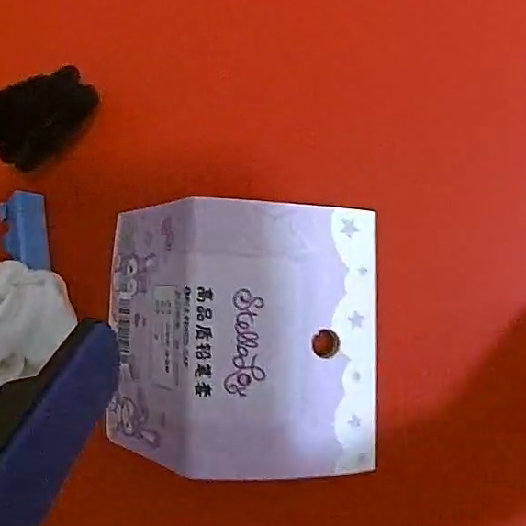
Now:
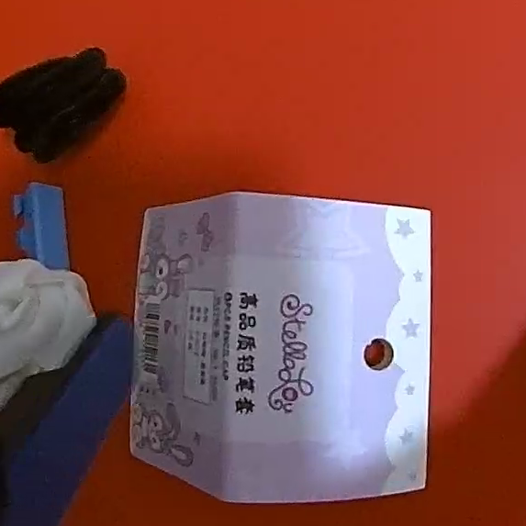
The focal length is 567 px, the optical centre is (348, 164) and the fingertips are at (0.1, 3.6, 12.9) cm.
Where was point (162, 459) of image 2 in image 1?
[134, 442]
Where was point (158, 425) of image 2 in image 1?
[130, 410]
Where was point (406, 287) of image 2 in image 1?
[351, 282]
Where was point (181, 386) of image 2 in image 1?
[149, 374]
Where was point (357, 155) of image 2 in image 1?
[308, 161]
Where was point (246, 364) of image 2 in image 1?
[204, 352]
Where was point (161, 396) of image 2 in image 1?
[132, 383]
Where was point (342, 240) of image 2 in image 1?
[292, 239]
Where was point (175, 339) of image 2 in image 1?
[144, 330]
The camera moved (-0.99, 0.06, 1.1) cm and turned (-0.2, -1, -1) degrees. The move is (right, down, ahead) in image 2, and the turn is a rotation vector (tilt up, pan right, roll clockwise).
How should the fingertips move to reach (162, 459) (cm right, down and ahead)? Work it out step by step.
Match in image 1: (134, 442)
Lens distortion: large, but it has little effect on this depth
Corrected for the turn = (134, 442) rotated by (0.2, 1, 1) degrees = (141, 434)
Parallax in y = 434 - 459 = -25 px
Pixels from centre = 434 - 164 = 270 px
Depth = (focal length * move down - pixels from centre * move ahead) / parallax = (567 * 0.06 - 270 * 1.1) / (-25) = (34.02 - 297) / (-25) = -262.98 / (-25) = 10.5 cm
Right of the camera ~ -4.0 cm
Down from the camera ~ 6.3 cm
From the fingertips = (right, down, depth) - fingertips = (-4.0, 6.3, 10.5) - (0.1, 3.6, 12.9) = (-4.1, 2.7, -2.4) cm
Would closing now pinch that exact spot? no
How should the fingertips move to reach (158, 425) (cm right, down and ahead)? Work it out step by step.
Match in image 1: (130, 410)
Lens distortion: too large to triangulate
Estimated depth ~ 11.7 cm
Right of the camera ~ -4.4 cm
Down from the camera ~ 6.1 cm
From the fingertips = (right, down, depth) - fingertips = (-4.4, 6.1, 11.7) - (0.1, 3.6, 12.9) = (-4.5, 2.5, -1.2) cm
Would closing now pinch that exact spot? no
